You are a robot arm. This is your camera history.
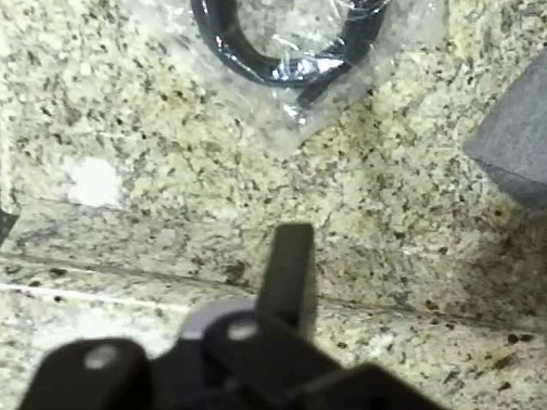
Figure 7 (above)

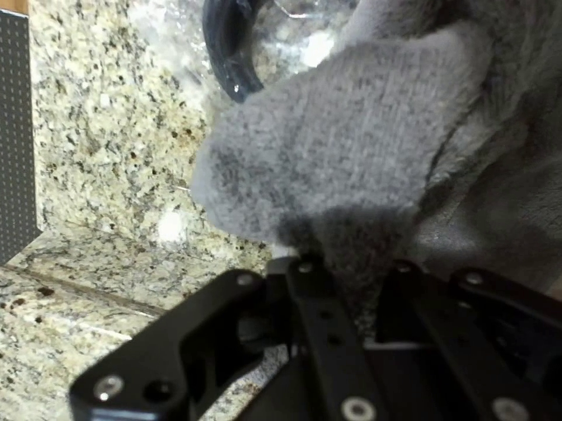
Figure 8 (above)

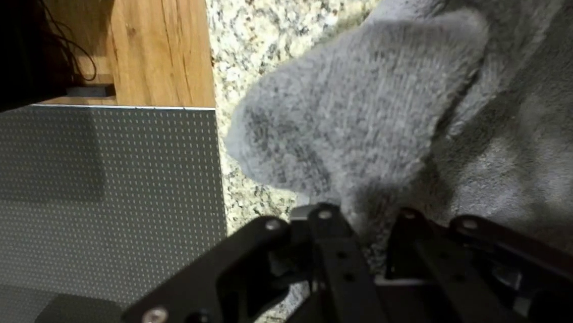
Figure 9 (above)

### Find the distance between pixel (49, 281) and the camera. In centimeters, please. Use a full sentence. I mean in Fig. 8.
The estimated depth of pixel (49, 281) from the camera is 30.1 centimeters.

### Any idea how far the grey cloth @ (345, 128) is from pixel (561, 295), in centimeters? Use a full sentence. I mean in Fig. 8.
The estimated distance from pixel (561, 295) to the grey cloth @ (345, 128) is 32.0 centimeters.

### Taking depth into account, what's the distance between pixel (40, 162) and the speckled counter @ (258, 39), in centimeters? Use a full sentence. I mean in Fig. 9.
Going straight from pixel (40, 162) to the speckled counter @ (258, 39) covers 157.2 centimeters.

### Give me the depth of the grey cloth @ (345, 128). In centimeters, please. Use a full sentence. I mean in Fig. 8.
Seen from the camera, the grey cloth @ (345, 128) lies at a depth of 12.2 centimeters.

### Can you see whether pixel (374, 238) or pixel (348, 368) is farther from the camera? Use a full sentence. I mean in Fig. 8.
When pixel (374, 238) and pixel (348, 368) are compared by camera distance, the farther is pixel (374, 238).

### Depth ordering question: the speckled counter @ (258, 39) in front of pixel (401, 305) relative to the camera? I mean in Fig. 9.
No.

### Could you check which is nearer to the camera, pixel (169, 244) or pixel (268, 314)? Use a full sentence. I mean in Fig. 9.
Of pixel (169, 244) and pixel (268, 314), the one in front from the camera's view is pixel (268, 314).

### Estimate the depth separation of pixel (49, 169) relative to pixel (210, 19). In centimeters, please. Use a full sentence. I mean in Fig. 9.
Behind pixel (210, 19), at a greater camera distance, sits pixel (49, 169), by 120.5 centimeters.

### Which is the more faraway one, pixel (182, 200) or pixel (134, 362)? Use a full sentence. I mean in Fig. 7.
Measured from the camera, the farther of pixel (182, 200) and pixel (134, 362) is pixel (182, 200).

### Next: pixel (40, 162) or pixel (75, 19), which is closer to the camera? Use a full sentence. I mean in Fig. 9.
For pixel (40, 162) versus pixel (75, 19), closer to the camera is pixel (75, 19).

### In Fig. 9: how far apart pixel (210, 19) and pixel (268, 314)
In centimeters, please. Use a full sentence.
The vector from pixel (210, 19) to pixel (268, 314) has a length of 27.7 centimeters.

